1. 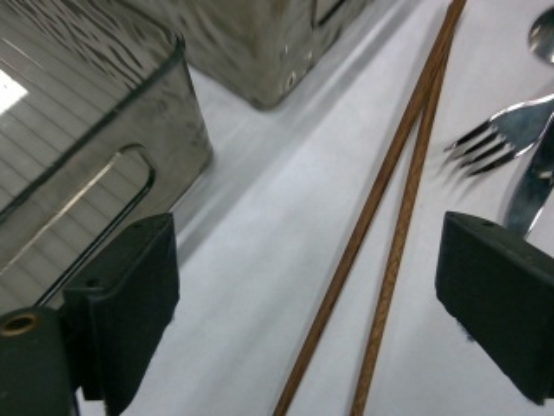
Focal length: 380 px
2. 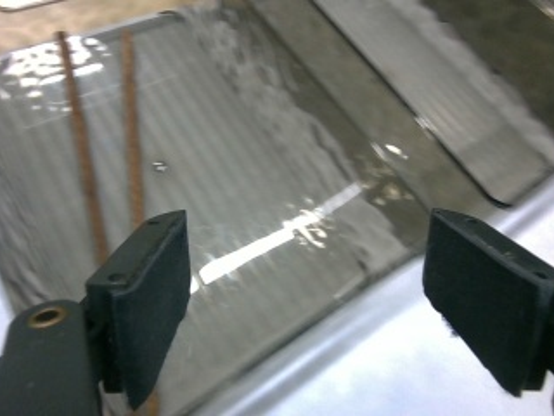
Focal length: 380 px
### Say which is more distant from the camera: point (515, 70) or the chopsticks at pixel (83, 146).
Point (515, 70).

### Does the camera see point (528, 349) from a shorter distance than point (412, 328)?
Yes.

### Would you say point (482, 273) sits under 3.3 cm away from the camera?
No.

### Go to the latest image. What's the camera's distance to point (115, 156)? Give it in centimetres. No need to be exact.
23 cm.

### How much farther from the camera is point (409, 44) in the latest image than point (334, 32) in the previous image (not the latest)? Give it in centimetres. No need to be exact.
12 cm.

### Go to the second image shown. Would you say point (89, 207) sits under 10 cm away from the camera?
No.

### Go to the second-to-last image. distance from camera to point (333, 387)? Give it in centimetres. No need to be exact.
15 cm.

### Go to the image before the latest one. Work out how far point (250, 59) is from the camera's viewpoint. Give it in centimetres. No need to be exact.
17 cm.

